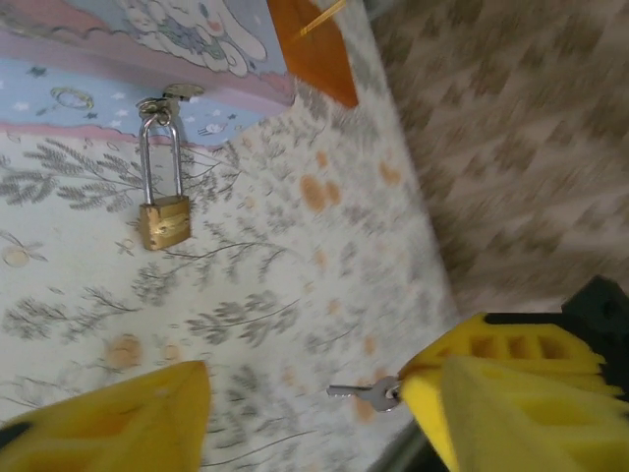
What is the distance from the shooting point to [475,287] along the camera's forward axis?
67.9cm

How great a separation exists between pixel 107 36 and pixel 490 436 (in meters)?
0.179

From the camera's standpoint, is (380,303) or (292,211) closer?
(292,211)

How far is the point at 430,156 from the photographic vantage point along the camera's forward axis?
722mm

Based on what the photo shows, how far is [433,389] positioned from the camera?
0.126m

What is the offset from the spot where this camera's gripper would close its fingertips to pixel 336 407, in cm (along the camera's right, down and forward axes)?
(1.4, 10.8, 22.4)

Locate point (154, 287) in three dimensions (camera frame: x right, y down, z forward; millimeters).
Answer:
(-92, 29, 216)

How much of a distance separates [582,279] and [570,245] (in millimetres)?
56

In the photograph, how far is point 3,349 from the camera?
15.4cm

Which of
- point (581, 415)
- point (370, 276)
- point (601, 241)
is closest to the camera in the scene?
point (581, 415)

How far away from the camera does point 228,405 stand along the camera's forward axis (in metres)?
0.233

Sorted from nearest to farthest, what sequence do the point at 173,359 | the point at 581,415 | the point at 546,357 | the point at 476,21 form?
the point at 581,415, the point at 546,357, the point at 173,359, the point at 476,21

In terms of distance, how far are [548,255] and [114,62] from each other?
660mm

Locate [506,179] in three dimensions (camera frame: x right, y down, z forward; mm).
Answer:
(323, -98, 651)

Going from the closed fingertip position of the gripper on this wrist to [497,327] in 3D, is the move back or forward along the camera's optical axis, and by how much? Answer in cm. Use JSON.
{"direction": "forward", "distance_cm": 4.8}

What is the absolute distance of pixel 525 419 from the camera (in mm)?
62

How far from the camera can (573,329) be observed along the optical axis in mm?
141

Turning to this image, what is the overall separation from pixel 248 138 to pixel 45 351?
216 millimetres

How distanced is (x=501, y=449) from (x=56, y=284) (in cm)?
18.9

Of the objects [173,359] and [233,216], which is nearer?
[173,359]

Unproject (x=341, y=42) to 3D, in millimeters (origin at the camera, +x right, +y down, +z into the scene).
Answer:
(32, -267, 524)

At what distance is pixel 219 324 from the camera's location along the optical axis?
0.245 metres

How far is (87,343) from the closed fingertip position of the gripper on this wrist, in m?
0.141

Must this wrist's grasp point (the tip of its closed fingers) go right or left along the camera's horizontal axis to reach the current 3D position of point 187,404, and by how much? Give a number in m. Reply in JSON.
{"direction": "left", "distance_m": 0.029}

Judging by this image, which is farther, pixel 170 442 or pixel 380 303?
pixel 380 303

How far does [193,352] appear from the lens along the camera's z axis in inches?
8.80

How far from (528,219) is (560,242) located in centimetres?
5.9
